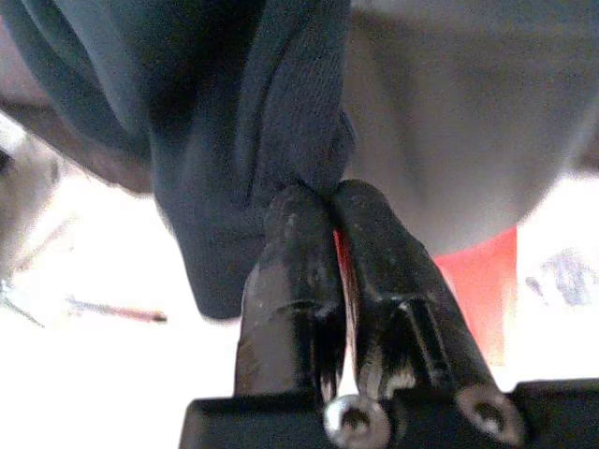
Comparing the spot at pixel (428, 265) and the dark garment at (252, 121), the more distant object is the dark garment at (252, 121).
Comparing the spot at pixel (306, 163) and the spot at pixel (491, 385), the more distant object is the spot at pixel (306, 163).
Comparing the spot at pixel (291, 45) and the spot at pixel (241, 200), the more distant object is the spot at pixel (241, 200).
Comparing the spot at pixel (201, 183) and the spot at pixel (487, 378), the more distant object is the spot at pixel (201, 183).
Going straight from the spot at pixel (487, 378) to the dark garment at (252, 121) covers 2.8 inches.
